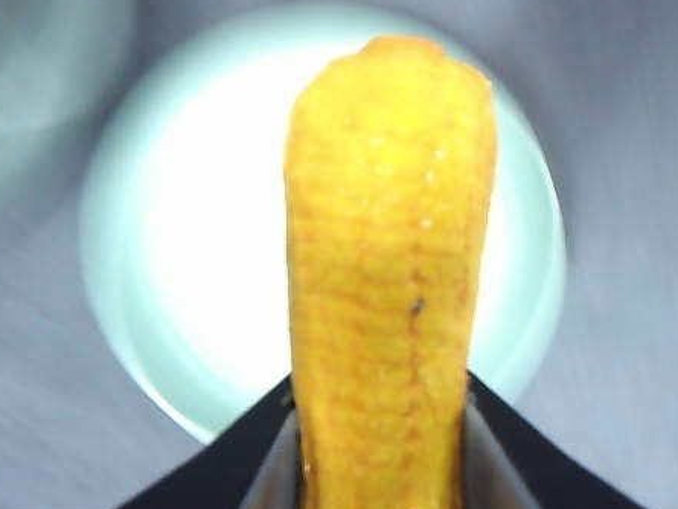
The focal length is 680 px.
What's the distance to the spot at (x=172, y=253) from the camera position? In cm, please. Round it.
31 cm.

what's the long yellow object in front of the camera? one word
Corn

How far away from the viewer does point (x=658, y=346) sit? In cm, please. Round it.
33 cm.

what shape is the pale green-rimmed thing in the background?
It's round.

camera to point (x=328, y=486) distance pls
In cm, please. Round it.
11 cm.

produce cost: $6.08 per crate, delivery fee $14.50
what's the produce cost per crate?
$6.08 per crate

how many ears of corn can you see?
just one

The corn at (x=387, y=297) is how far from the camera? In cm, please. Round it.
10 cm.

